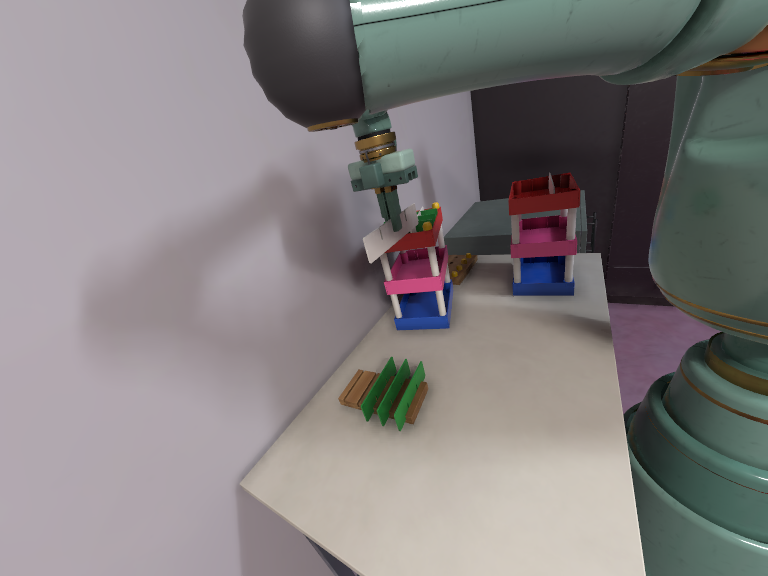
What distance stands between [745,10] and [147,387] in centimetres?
68.6

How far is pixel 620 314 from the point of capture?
1.721 metres

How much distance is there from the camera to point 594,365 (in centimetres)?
56.3

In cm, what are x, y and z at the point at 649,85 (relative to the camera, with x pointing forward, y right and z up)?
(126.3, 117.5, 89.6)

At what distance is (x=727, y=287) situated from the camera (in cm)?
33.5

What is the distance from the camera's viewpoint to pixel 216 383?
1.637ft

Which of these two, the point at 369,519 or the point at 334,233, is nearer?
the point at 369,519

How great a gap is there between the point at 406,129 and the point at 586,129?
1067 mm

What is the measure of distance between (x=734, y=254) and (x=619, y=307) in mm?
1830

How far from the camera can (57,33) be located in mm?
330

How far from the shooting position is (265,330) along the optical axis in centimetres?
57.6

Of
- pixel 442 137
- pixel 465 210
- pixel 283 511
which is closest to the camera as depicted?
pixel 283 511

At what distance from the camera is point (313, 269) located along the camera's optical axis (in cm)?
67.7

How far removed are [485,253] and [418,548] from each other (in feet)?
3.654

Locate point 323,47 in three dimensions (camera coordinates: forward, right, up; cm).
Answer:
(16.0, -3.4, 13.5)

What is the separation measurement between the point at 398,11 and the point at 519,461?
55.0 cm

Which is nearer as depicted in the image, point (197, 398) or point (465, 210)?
point (197, 398)

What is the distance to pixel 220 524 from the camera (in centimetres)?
51.6

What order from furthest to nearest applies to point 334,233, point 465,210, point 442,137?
1. point 465,210
2. point 442,137
3. point 334,233

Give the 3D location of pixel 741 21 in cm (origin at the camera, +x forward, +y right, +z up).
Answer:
(17.5, 21.9, 16.4)

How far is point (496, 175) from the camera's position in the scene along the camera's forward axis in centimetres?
175.6

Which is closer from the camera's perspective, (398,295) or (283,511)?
(283,511)

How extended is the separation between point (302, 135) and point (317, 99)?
20.58 inches
